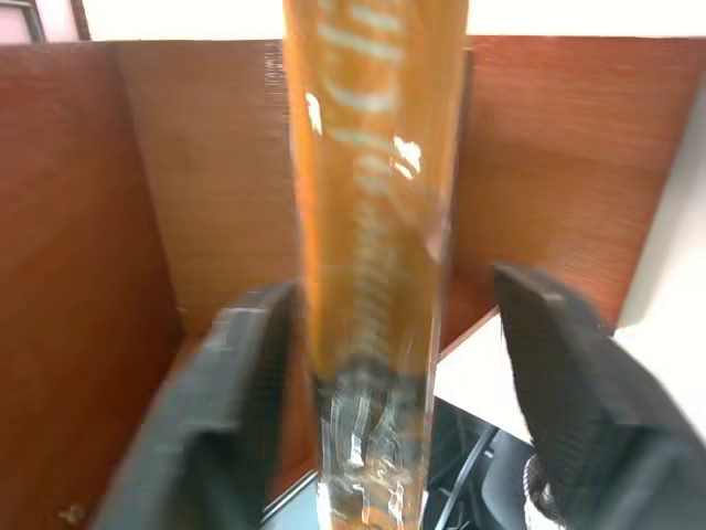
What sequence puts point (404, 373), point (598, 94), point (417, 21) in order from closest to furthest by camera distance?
point (417, 21) → point (404, 373) → point (598, 94)

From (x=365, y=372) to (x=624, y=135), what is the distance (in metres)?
0.196

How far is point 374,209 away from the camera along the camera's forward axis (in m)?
0.065

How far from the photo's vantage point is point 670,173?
20.1 cm

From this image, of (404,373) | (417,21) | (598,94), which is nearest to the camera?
(417,21)

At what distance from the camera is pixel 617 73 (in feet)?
0.644

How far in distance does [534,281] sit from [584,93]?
0.556 feet

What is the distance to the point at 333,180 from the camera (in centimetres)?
6.5

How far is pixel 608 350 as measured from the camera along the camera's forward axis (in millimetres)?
67

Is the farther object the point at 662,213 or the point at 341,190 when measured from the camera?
the point at 662,213

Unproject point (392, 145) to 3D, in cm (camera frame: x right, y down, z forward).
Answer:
(0.6, -1.7, 6.2)

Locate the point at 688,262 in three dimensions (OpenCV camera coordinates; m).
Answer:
(0.168, -0.002, 0.215)

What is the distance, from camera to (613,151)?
0.693 ft

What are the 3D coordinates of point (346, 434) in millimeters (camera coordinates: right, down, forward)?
(-1, 36, 92)

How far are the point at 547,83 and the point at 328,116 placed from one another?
20.1 cm

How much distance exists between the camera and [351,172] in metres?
0.064

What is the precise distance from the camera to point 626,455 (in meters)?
0.061

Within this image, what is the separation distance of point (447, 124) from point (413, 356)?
4.0 centimetres

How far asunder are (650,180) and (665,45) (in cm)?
5.9

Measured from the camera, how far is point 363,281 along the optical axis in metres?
0.071

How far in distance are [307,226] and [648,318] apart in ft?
0.789

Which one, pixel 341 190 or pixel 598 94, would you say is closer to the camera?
pixel 341 190

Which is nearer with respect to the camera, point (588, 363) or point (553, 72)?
point (588, 363)
